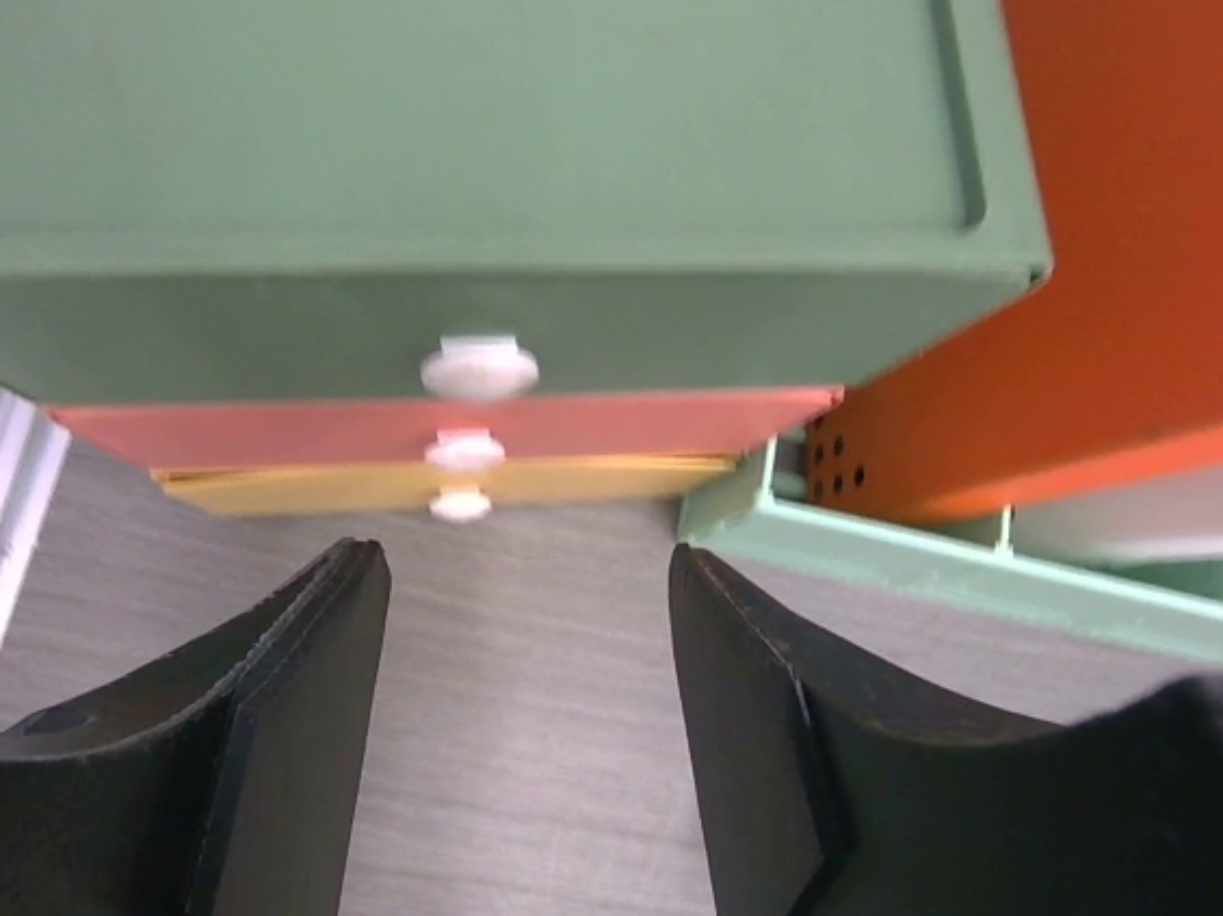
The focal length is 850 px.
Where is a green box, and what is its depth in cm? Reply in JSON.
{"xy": [163, 167], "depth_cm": 12.4}
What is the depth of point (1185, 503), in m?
0.254
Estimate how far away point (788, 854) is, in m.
0.079
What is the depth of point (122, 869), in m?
0.057
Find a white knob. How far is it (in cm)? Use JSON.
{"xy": [481, 369], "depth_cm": 15.6}
